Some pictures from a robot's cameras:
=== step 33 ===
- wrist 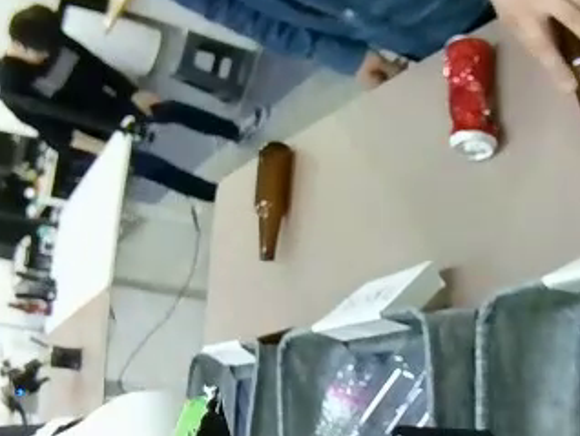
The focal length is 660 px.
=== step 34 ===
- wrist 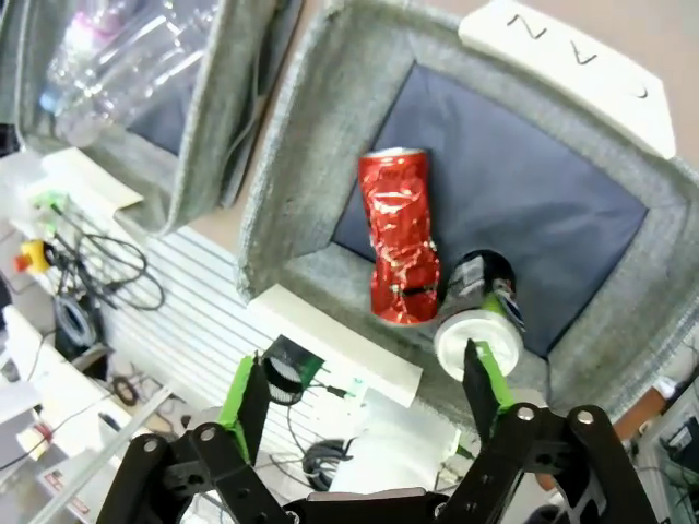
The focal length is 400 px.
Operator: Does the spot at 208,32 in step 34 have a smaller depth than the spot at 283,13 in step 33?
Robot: Yes.
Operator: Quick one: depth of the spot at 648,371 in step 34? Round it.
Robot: Approximately 20 centimeters.
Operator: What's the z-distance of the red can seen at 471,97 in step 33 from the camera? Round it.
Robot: Approximately 68 centimeters.
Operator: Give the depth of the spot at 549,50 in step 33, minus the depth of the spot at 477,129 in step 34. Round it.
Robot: 30 centimeters.
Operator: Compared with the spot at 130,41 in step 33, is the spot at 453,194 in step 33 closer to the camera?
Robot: Yes.
